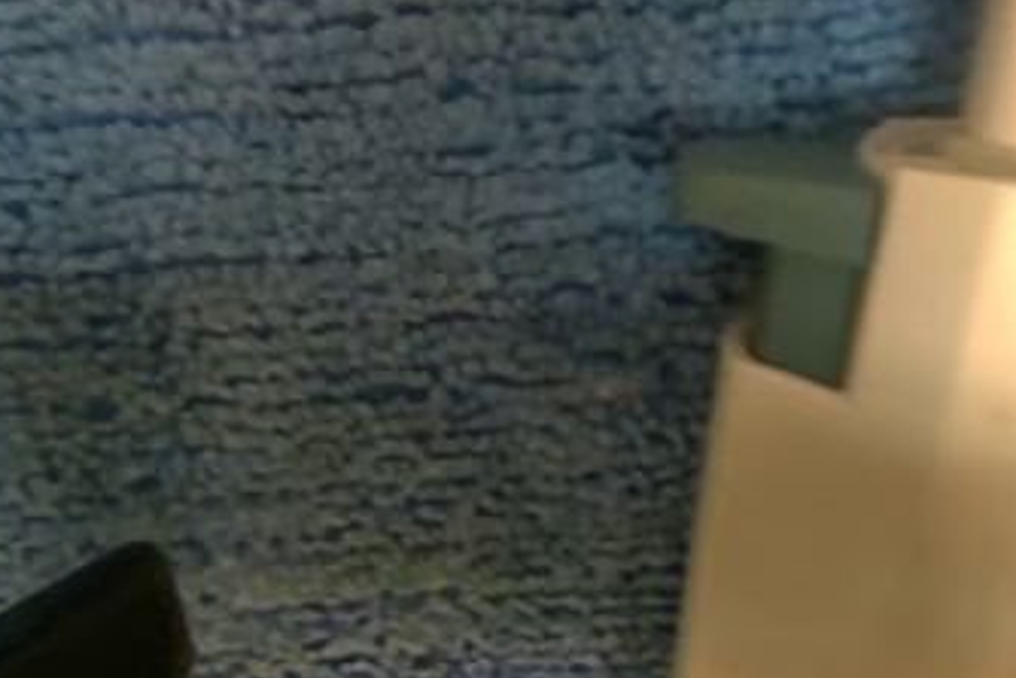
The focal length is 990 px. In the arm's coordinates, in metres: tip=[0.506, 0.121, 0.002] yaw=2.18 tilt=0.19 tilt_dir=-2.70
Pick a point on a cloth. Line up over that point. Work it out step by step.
Cloth: at (278, 147)
Going straight down, the gripper lands at: (626, 575)
Offset right in the image ≈ -0.031 m
Offset up in the image ≈ 0.045 m
Image right, in the arm's axes = (cos(yaw), sin(yaw)) = (cos(2.18), sin(2.18)) = (-0.572, 0.820)
Image up, in the arm's axes = (-sin(yaw), cos(yaw)) = (-0.820, -0.572)
Move = offset right * image right + offset up * image up = -0.031 * (-0.572, 0.820) + 0.045 * (-0.820, -0.572) = (-0.019, -0.051) m
Goal = tip + move = (0.506, 0.121) + (-0.019, -0.051) = (0.487, 0.070) m
Length of the move = sqrt((-0.019)^2 + (-0.051)^2) = 0.054 m
Lined up to begin with (within 0.02 m)? 0.054 >= 0.02, so no
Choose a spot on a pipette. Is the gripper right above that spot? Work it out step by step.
Pipette: at (947, 484)
Going straight down, the gripper lands at: (626, 575)
Offset right in the image ≈ 0.026 m
Offset up in the image ≈ 0.021 m
Image right, in the arm's axes = (cos(yaw), sin(yaw)) = (cos(2.18), sin(2.18)) = (-0.572, 0.820)
Image up, in the arm's axes = (-sin(yaw), cos(yaw)) = (-0.820, -0.572)
Move = offset right * image right + offset up * image up = 0.026 * (-0.572, 0.820) + 0.021 * (-0.820, -0.572) = (-0.032, 0.009) m
Goal = tip + move = (0.506, 0.121) + (-0.032, 0.009) = (0.474, 0.130) m
Length of the move = sqrt((-0.032)^2 + 0.009^2) = 0.033 m
Lined up (within 0.02 m)? 0.033 >= 0.02, so no
